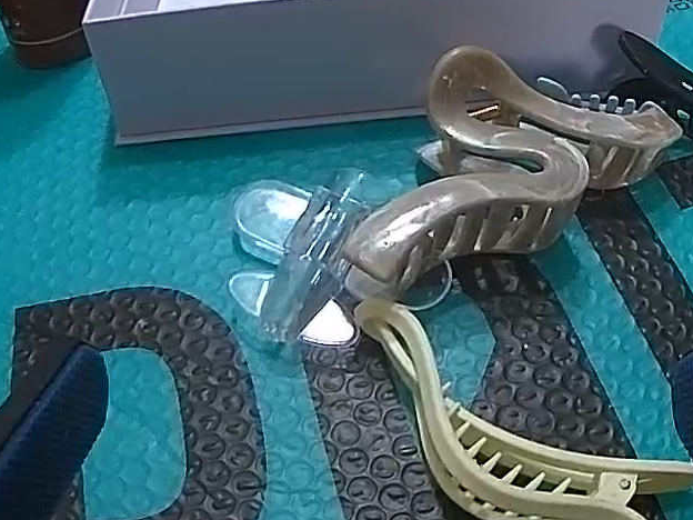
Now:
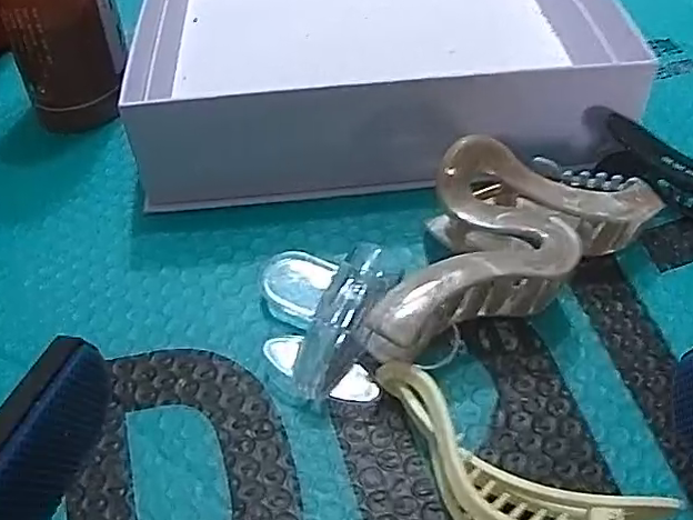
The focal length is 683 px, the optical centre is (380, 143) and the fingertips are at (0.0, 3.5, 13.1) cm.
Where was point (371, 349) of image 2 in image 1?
[350, 286]
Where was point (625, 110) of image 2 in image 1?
[639, 30]
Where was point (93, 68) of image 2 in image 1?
out of view
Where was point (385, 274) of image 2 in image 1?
[369, 204]
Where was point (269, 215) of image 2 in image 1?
[247, 145]
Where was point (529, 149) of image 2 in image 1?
[531, 69]
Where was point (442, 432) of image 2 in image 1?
[427, 383]
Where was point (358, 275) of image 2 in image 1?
[336, 202]
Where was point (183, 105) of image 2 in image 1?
[153, 19]
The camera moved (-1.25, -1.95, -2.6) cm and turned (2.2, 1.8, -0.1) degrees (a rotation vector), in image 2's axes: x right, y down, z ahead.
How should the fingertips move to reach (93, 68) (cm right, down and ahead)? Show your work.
In image 1: out of view, so can't triangulate
Depth ≈ 30.6 cm
Right of the camera ≈ -13.8 cm
Down from the camera ≈ -3.6 cm
From the fingertips = (right, down, depth) - fingertips = (-13.8, -3.6, 30.6) - (0.0, 3.5, 13.1) = (-13.8, -7.1, 17.5) cm
If I closed now, would that point be between the fingertips? no
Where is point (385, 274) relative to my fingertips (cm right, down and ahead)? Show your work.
In image 1: (369, 204)
Lens distortion: small
With the camera's turn undone = (369, 204) rotated by (-2.2, -1.8, 0.1) degrees = (347, 231)
Disparity in y = 231 - 274 = -43 px
Pixels from centre = 231 - 143 = 88 px
Depth = (focal length · move down - pixels from centre · move ahead) / disparity = (683 · (-1.95) - 88 · (-2.6)) / (-43) = (-1331.85 - (-228.8)) / (-43) = -1103.05 / (-43) = 25.7 cm
Right of the camera = (x - centre x) · depth / focal length = (385 - 380) · 25.7 / 683 = 0.2 cm
Down from the camera = (y - centre y) · depth / focal length = (274 - 143) · 25.7 / 683 = 4.9 cm
From the fingertips = (right, down, depth) - fingertips = (0.2, 4.9, 25.7) - (0.0, 3.5, 13.1) = (0.2, 1.4, 12.6) cm
If I closed now, would that point be between the fingertips? no
